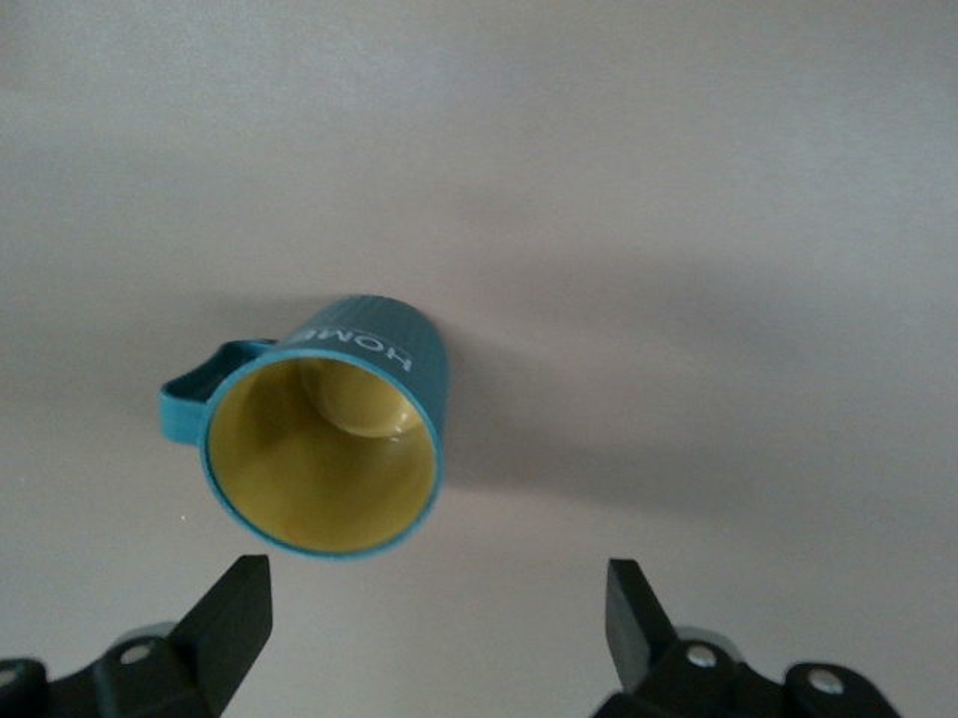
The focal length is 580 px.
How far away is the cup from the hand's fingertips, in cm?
roughly 14.3 cm
